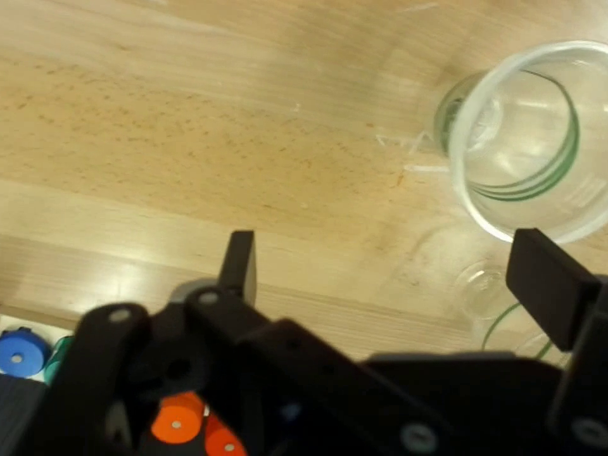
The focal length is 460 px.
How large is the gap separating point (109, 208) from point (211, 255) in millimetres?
79

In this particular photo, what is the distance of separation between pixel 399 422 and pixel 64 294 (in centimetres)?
34.7

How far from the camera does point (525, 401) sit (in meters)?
0.083

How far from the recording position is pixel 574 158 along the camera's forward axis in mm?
297

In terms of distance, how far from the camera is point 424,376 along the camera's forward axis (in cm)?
8.8

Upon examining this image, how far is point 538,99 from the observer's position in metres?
0.323

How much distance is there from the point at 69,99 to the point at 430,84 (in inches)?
9.43

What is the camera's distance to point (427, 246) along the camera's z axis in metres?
0.359

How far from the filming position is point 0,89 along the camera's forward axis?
301 millimetres

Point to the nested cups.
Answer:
[605, 152]

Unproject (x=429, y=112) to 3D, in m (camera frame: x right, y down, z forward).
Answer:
(0.087, -0.080, 0.322)

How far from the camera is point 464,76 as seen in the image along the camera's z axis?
315 mm

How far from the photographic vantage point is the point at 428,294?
37.6cm

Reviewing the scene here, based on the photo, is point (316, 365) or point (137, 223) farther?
point (137, 223)

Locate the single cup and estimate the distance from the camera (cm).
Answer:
[501, 326], 39.2 cm

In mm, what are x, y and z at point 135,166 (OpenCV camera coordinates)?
(-116, -43, 323)

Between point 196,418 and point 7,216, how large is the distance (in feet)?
0.645

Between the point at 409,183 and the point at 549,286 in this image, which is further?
the point at 409,183

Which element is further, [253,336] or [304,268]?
[304,268]
